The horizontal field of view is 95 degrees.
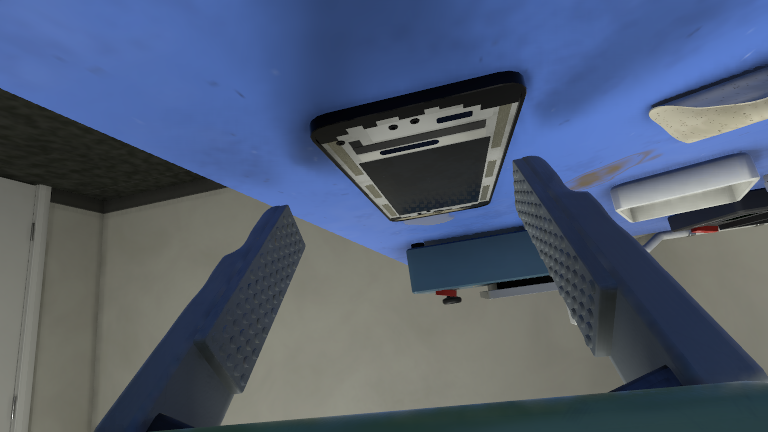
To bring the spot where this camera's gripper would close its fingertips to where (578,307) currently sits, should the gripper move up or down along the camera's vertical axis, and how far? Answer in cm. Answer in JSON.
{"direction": "down", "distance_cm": 2.7}

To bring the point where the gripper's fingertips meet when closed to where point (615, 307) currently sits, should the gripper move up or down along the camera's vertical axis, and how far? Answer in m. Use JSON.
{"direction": "down", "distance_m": 0.024}

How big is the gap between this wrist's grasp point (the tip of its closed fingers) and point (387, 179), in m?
0.038

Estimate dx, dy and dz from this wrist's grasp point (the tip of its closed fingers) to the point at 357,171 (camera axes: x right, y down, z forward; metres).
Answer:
(-0.019, -0.016, 0.019)

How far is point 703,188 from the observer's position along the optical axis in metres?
0.236

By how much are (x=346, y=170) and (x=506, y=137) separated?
0.233 ft

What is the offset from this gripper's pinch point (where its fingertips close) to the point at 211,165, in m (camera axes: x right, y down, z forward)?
(-0.078, -0.016, 0.001)

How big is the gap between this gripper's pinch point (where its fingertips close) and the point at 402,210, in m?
0.101

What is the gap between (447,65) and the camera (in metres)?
0.104

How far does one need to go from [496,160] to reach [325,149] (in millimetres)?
87

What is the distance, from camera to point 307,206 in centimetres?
22.1

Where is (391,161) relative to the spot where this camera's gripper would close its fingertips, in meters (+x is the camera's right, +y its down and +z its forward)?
(-0.003, -0.019, 0.013)

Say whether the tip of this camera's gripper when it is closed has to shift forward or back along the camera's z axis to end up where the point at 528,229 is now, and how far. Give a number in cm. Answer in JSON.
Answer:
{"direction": "back", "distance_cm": 2.4}

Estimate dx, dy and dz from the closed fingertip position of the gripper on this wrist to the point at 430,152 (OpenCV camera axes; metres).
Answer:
(0.014, -0.023, 0.009)

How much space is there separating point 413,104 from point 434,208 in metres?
0.145

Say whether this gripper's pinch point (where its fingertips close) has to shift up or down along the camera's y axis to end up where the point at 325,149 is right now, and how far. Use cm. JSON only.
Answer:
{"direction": "up", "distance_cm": 2.1}

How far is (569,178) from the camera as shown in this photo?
23.8cm

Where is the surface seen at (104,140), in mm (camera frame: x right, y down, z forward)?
(-1187, -321, 1508)

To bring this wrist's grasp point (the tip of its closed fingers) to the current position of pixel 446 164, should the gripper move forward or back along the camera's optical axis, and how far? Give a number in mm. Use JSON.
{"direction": "forward", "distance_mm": 25}

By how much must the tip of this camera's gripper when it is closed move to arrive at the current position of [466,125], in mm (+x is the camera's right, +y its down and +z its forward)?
(24, -29, -12)
